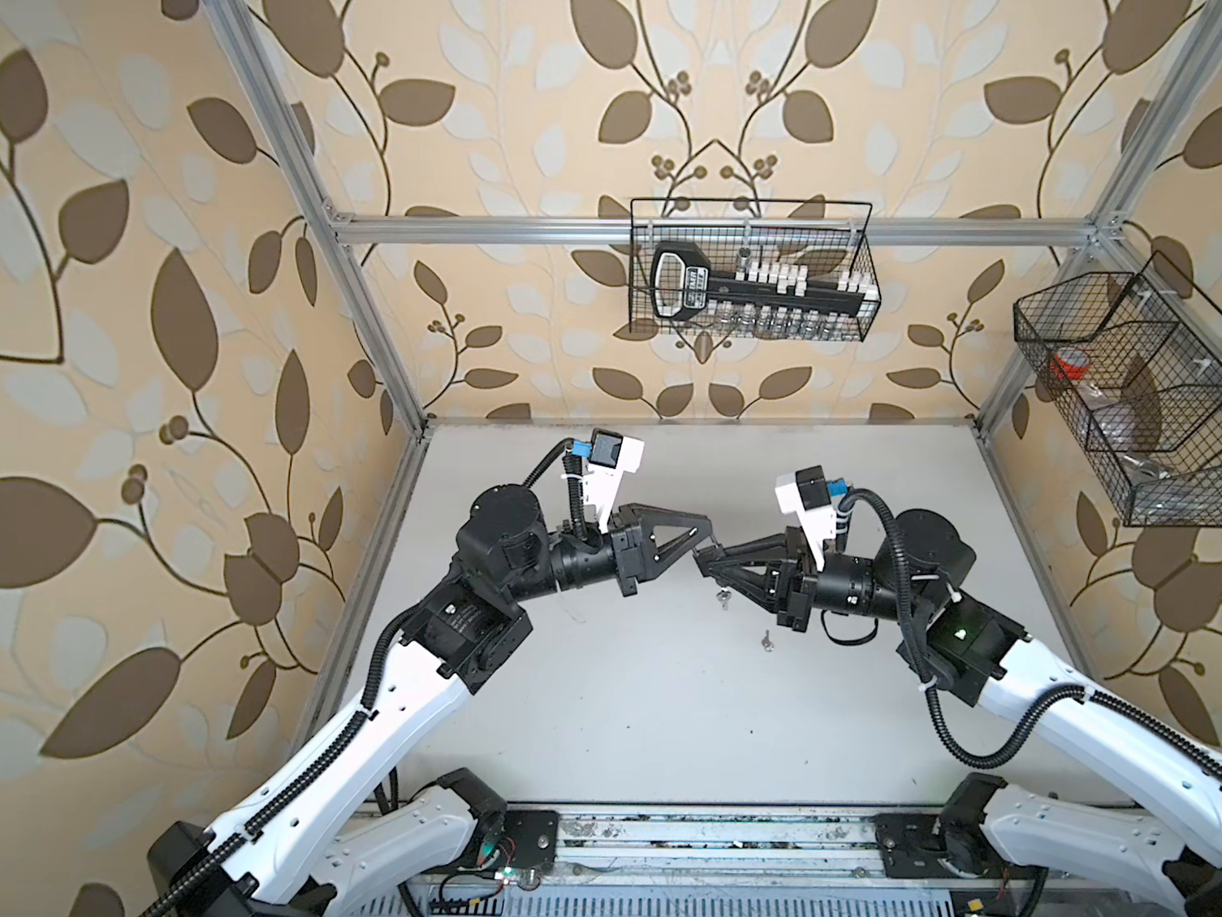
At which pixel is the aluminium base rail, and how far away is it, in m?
(736, 867), 0.744 m
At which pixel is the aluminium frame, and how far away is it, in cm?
(408, 464), 123.1 cm
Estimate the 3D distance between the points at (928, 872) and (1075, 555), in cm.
57.0
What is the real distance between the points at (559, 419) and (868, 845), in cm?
91.5
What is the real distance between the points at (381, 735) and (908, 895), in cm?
65.5
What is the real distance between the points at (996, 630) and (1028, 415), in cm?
78.5
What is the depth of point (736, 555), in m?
0.586
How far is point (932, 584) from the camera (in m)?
0.506
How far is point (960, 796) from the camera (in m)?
0.682
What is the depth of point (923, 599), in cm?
52.4
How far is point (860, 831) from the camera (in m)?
0.770
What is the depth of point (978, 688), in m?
0.513
